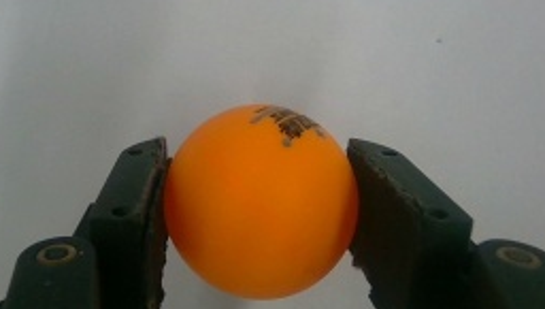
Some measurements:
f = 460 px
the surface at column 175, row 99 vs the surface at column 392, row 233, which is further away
the surface at column 175, row 99
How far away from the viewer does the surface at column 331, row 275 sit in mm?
154 millimeters
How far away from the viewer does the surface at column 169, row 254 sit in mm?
150 millimeters
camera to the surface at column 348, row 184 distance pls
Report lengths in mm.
82 millimeters
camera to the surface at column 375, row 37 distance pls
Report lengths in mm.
149 millimeters
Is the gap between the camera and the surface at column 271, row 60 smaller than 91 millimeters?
no
